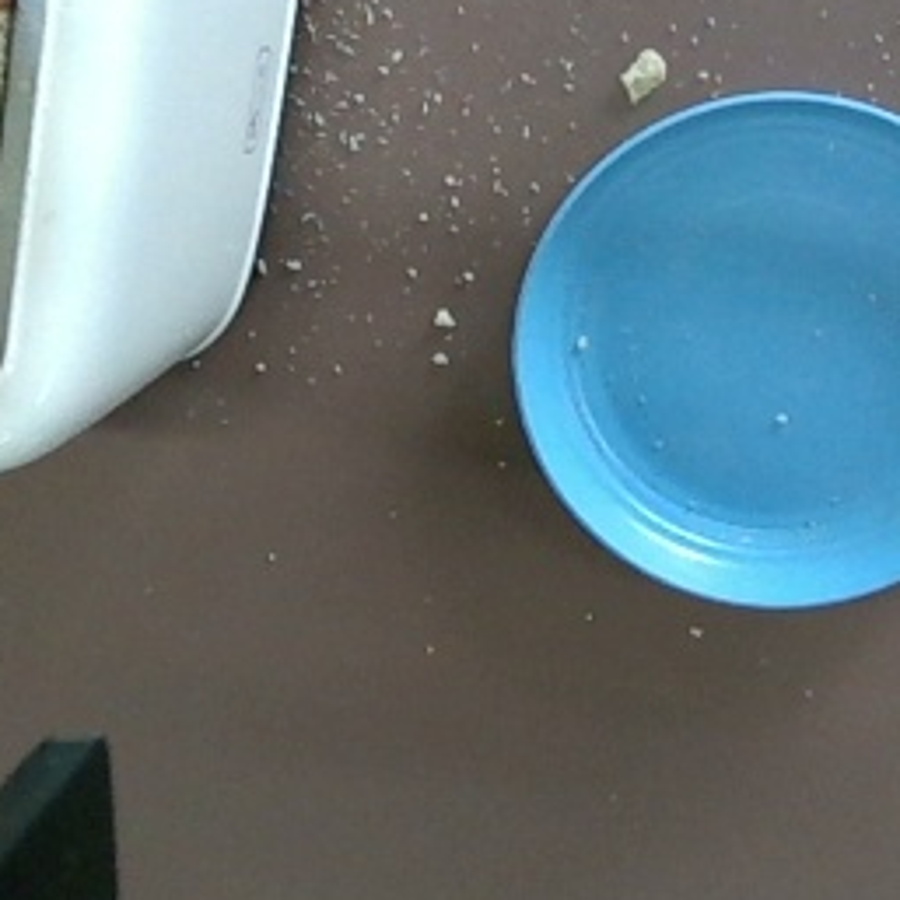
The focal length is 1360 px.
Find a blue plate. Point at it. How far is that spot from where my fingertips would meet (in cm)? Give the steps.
Where the fingertips would meet: at (518, 766), depth ≈ 16.4 cm
Blue plate: at (782, 323), depth ≈ 51.7 cm
Forward = object depth - fingertip depth = 51.7 - 16.4 = 35.3 cm
Right of the fingertips ≈ 7.9 cm
Down from the fingertips ≈ -3.5 cm
Total distance = √(forward² + right² + down²) = √(35.3² + 7.9² + (-3.5)²) = 36.3 cm
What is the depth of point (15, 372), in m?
0.370
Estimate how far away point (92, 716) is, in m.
0.573
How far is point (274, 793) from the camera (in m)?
0.577
